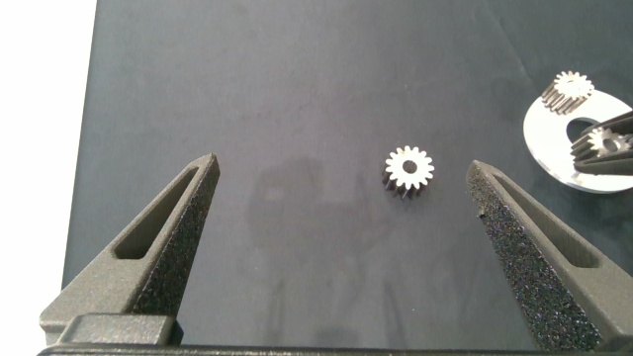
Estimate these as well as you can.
With y pointing up, when moving the mouse from the silver narrow-holed larger gear @ (407, 171) to the smaller gear @ (568, 92), is the vertical offset negative or positive?
=> Positive.
If the wrist camera rolled 180 degrees about its lens axis, on which side of the smaller gear @ (568, 92) would the silver narrow-holed larger gear @ (407, 171) appear, left or right?
=> Right.
Which side edge, left or right, would the smaller gear @ (568, 92) leave the frame through if it took the longest horizontal path out?
=> Left.
If objects in the photo were listed from top to bottom, which of the smaller gear @ (568, 92) or the silver narrow-holed larger gear @ (407, 171) would come earlier?
=> The smaller gear.
